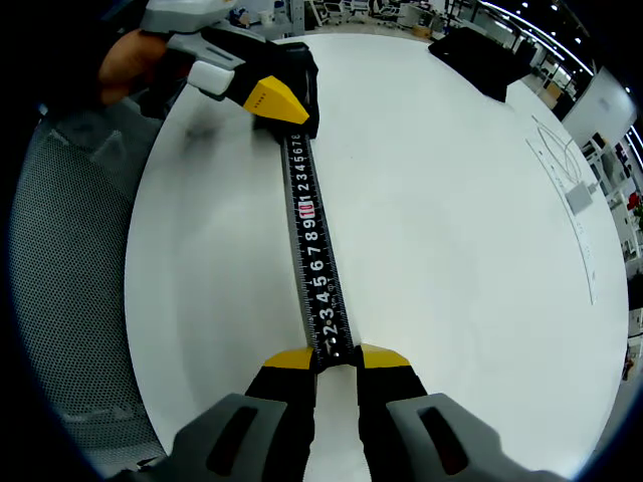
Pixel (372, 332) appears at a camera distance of 0.130 metres.
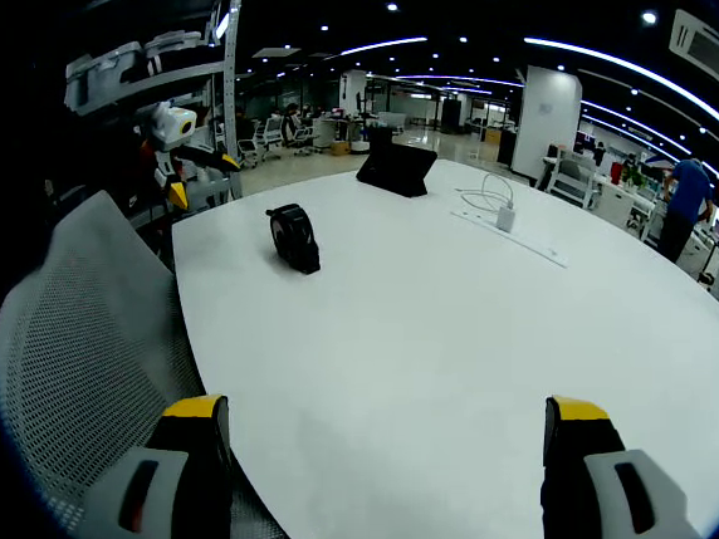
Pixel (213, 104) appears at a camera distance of 1.155 metres.
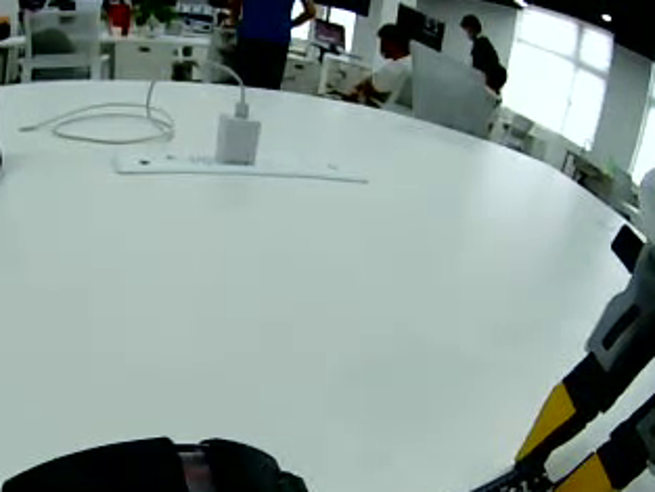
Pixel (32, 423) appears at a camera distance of 0.141 metres.
